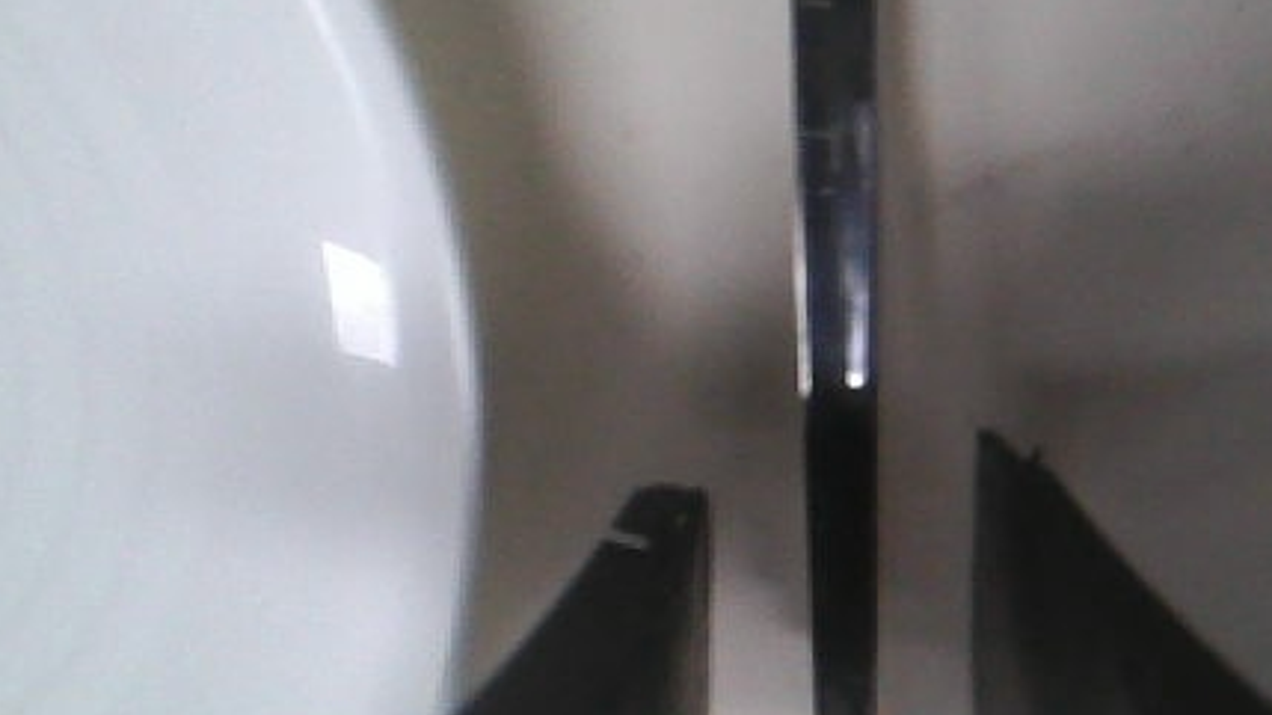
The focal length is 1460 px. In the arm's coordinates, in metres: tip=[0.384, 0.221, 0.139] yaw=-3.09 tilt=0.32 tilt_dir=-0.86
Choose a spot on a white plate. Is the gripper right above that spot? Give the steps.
White plate: at (182, 375)
Spot straight below the gripper: (894, 518)
Error right in the picture: about -0.067 m
Error up in the picture: about 0.013 m
Picture right, in the arm's axes = (cos(yaw), sin(yaw)) = (cos(-3.09), sin(-3.09)) = (-0.999, -0.052)
Picture up, in the arm's axes = (-sin(yaw), cos(yaw)) = (0.052, -0.999)
Move = error right * picture right + error up * picture up = -0.067 * (-0.999, -0.052) + 0.013 * (0.052, -0.999) = (0.068, -0.010) m
Target = tip + move = (0.384, 0.221) + (0.068, -0.010) = (0.452, 0.211) m
Distance to move = sqrt(0.068^2 + (-0.010)^2) = 0.069 m
Lined up (within 0.02 m)? 0.069 >= 0.02, so no
